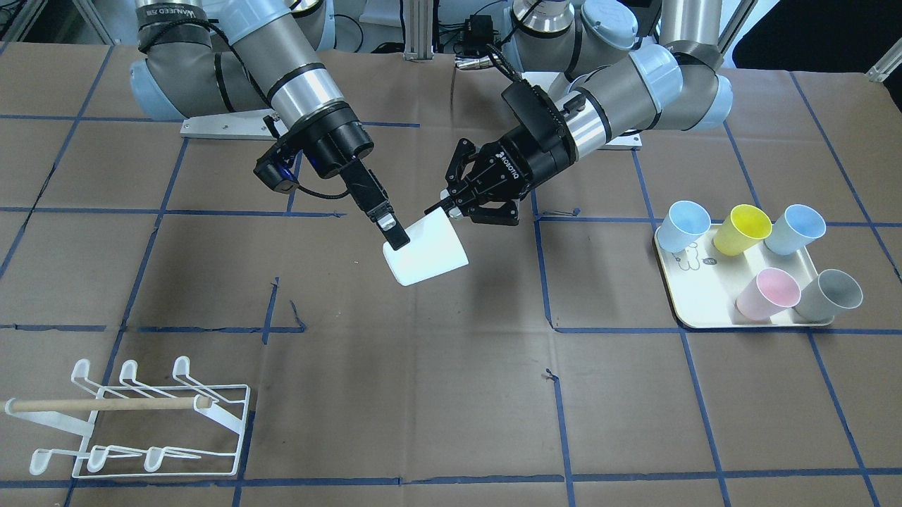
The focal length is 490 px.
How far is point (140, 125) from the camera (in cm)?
105.0
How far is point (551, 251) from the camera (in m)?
0.94
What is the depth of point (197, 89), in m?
0.61
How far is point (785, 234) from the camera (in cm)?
91.8
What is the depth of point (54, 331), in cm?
82.4
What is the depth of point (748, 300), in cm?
86.4
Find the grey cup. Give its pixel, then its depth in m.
(832, 291), 0.883 m
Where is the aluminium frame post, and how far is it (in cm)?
(419, 15), 109.4 cm
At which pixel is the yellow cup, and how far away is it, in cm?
(744, 227), 94.0 cm
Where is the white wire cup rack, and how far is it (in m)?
(106, 422), 0.749 m
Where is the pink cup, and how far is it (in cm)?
(772, 290), 88.1 cm
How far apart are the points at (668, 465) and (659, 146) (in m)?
0.68
